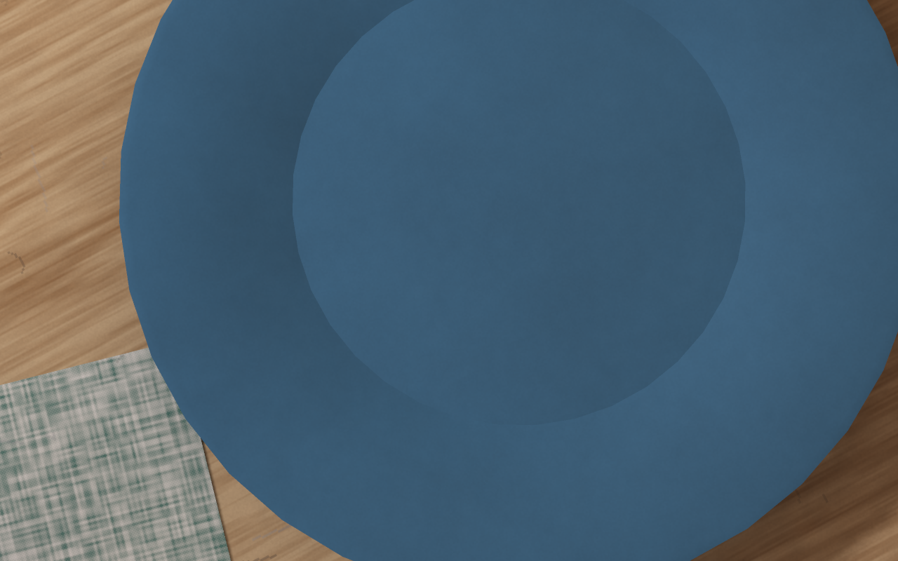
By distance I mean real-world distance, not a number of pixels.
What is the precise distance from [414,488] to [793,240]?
135 millimetres

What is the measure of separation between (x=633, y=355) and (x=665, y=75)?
86 millimetres

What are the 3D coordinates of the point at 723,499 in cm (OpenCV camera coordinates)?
(8.1, 6.5, 71.9)

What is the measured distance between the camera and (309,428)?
72.4 cm

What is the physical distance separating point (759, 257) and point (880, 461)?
72 millimetres

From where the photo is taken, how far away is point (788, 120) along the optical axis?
733 millimetres

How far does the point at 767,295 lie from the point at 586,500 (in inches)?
3.23

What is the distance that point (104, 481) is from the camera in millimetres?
735

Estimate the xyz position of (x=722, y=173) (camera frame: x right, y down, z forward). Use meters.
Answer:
(0.083, -0.032, 0.737)

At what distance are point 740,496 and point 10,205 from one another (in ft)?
0.78

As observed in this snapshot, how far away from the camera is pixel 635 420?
0.73 m

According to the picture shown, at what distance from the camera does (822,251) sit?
28.66 inches

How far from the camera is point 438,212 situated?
736mm

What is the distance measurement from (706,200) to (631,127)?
32mm

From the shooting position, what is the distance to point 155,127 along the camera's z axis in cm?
72.6

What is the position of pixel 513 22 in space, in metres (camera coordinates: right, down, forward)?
(0.020, -0.079, 0.740)

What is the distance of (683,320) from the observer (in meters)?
0.73

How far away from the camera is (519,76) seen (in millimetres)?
739
